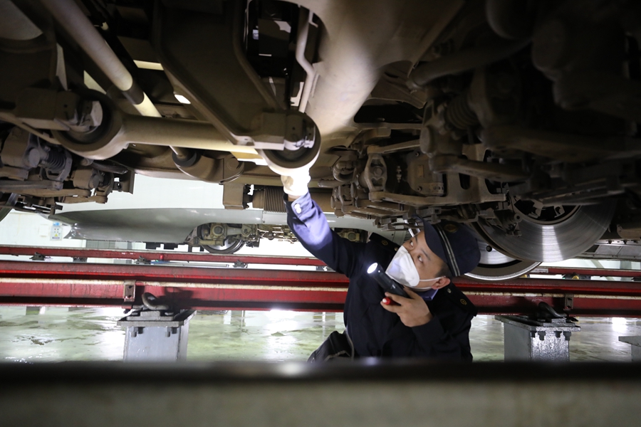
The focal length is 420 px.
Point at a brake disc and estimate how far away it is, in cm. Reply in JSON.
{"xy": [553, 233], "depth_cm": 193.7}
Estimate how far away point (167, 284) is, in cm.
220.8
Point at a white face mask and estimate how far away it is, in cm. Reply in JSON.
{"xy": [405, 270], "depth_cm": 142.1}
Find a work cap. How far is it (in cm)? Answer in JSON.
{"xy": [453, 245], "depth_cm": 134.6}
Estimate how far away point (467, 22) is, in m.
0.894
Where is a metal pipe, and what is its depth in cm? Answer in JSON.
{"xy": [176, 135], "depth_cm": 125.6}
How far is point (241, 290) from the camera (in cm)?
230.8
